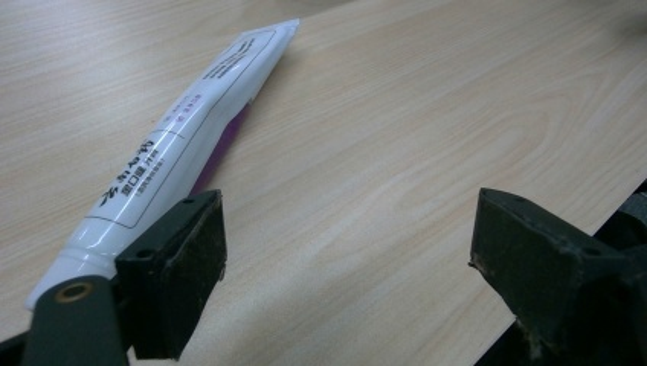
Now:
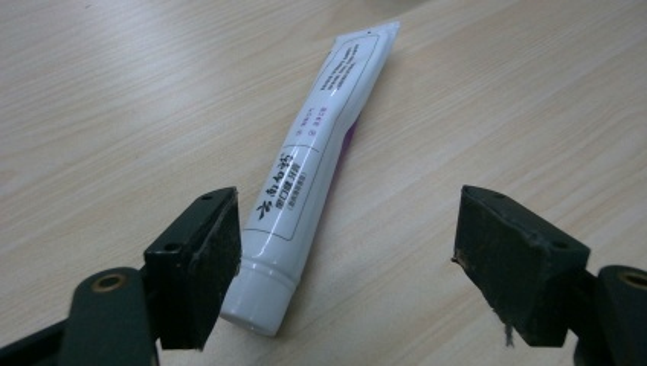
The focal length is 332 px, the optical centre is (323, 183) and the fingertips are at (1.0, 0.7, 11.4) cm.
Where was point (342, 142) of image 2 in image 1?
[222, 132]
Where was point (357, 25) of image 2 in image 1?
[266, 23]
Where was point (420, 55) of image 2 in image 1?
[323, 54]
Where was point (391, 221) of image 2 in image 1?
[267, 214]
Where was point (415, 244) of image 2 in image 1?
[290, 237]
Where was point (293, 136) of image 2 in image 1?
[161, 122]
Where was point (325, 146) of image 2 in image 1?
[193, 133]
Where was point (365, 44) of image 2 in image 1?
[260, 39]
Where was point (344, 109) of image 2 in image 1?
[222, 97]
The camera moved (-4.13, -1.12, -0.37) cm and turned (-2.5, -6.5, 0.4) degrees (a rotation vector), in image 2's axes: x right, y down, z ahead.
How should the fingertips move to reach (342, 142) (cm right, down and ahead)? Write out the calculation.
Match in image 1: (222, 132)
Lens distortion: small
With the camera's turn undone = (222, 132) rotated by (2.5, 6.5, -0.4) degrees = (261, 119)
Parallax in x = 261 - 342 = -81 px
Pixels from centre = 261 - 323 = -62 px
Depth = (focal length * move right - pixels from centre * move ahead) / parallax = (332 * (-4.13) - (-62) * (-0.37)) / (-81) = (-1371.16 - 22.94) / (-81) = -1394.1 / (-81) = 17.2 cm
Right of the camera = (x - centre x) * depth / focal length = (342 - 323) * 17.2 / 332 = 1.0 cm
Down from the camera = (y - centre y) * depth / focal length = (142 - 183) * 17.2 / 332 = -2.1 cm
From the fingertips = (right, down, depth) - fingertips = (1.0, -2.1, 17.2) - (1.0, 0.7, 11.4) = (0.0, -2.8, 5.8) cm
If I closed now, would that point be between the fingertips? no
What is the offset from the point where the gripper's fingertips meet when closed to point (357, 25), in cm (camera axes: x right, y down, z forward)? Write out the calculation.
Match in image 1: (266, 23)
Lens distortion: small
With the camera's turn undone = (266, 23) rotated by (2.5, 6.5, -0.4) degrees = (302, 7)
Parallax in x = 302 - 357 = -55 px
Pixels from centre = 302 - 323 = -21 px
Depth = (focal length * move right - pixels from centre * move ahead) / parallax = (332 * (-4.13) - (-21) * (-0.37)) / (-55) = (-1371.16 - 7.77) / (-55) = -1378.93 / (-55) = 25.1 cm
Right of the camera = (x - centre x) * depth / focal length = (357 - 323) * 25.1 / 332 = 2.6 cm
Down from the camera = (y - centre y) * depth / focal length = (25 - 183) * 25.1 / 332 = -11.9 cm
From the fingertips = (right, down, depth) - fingertips = (2.6, -11.9, 25.1) - (1.0, 0.7, 11.4) = (1.6, -12.6, 13.7) cm
If I closed now, would that point be between the fingertips? no
